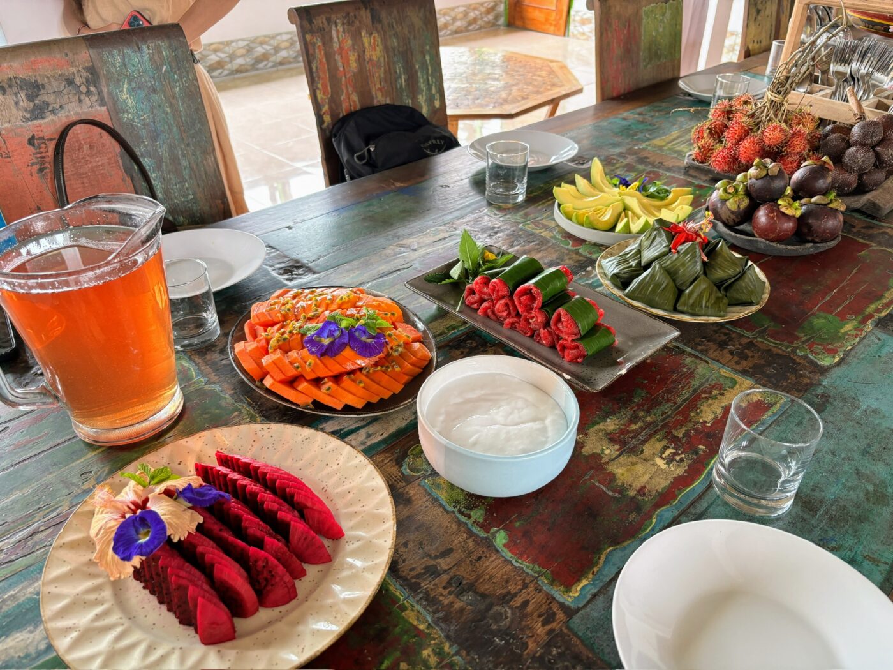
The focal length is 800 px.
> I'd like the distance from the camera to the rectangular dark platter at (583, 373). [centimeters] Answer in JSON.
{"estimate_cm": 89.3}
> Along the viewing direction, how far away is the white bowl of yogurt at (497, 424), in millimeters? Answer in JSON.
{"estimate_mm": 771}
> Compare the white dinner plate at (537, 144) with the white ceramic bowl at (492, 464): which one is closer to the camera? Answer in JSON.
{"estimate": "white ceramic bowl"}
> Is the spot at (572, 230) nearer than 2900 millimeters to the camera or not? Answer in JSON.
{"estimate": true}
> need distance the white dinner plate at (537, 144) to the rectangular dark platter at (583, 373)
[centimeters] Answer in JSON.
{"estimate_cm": 76.4}
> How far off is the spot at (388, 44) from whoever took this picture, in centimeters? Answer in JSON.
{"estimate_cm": 167.0}
